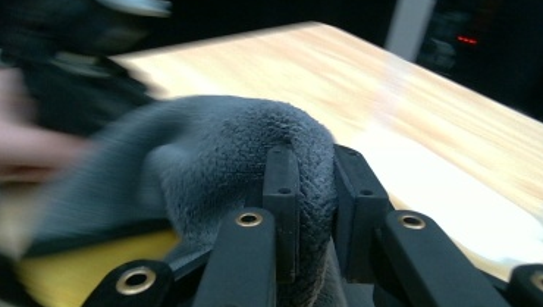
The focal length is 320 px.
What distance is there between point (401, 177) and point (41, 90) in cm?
28.9

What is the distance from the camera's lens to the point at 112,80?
0.732 ft

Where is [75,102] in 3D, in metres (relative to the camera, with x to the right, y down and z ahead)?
(-0.114, -0.030, 0.190)

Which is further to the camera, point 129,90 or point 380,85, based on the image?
point 380,85

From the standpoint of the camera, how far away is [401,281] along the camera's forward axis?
0.06m

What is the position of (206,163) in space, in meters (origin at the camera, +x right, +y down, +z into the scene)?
(-0.022, 0.003, 0.108)

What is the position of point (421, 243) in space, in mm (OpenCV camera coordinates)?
(30, 18, 63)

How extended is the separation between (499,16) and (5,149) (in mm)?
2017

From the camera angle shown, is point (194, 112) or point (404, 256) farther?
point (194, 112)

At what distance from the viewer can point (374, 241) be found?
0.08 metres

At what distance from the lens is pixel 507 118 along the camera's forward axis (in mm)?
438

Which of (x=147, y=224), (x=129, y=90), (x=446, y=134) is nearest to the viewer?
(x=147, y=224)

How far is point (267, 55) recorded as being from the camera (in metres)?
0.53

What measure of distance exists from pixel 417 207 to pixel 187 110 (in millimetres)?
221

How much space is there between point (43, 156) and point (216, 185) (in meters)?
0.15

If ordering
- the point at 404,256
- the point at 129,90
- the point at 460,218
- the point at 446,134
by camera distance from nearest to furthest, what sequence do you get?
the point at 404,256 < the point at 129,90 < the point at 460,218 < the point at 446,134

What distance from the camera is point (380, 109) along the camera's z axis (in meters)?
0.42

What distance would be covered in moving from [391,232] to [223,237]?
0.04 meters

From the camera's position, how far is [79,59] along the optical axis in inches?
7.98

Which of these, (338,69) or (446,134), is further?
(338,69)

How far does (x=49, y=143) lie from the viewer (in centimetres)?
19.6

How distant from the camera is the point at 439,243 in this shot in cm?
6.2

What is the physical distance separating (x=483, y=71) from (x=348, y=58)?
4.891 feet
